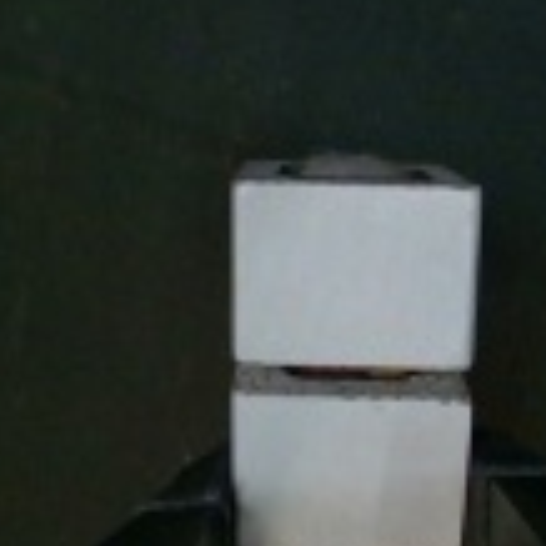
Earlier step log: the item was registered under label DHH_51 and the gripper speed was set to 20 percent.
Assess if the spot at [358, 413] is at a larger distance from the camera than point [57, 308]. Nope
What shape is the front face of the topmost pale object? It is roughly rectangular, with slightly rounded corners.
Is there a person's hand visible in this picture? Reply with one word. No
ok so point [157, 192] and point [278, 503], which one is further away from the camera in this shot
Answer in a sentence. That would be point [157, 192].
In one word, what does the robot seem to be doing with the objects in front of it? Stacking
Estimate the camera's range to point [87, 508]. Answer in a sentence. The depth is 19.4 cm.
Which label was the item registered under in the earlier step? The item was registered under label DHH_51.
